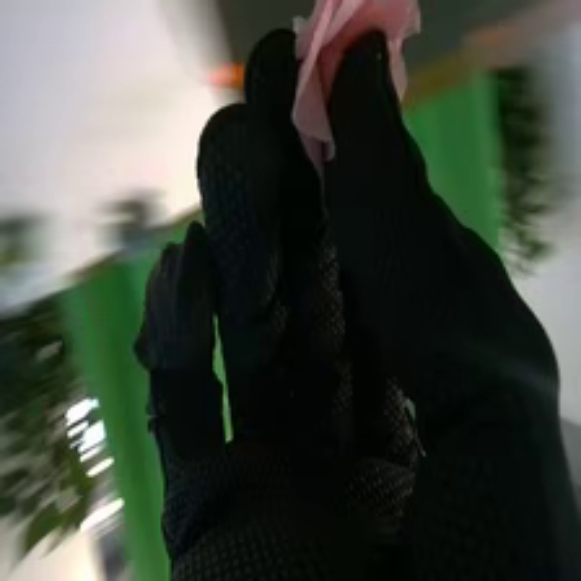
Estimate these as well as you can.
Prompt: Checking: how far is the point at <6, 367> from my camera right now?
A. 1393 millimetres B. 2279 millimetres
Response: B.

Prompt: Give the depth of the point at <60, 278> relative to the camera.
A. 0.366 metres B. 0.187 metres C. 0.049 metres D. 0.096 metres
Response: A.

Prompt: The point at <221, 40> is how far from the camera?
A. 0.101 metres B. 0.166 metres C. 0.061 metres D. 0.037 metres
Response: B.

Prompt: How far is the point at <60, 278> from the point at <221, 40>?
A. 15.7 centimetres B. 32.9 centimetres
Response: B.

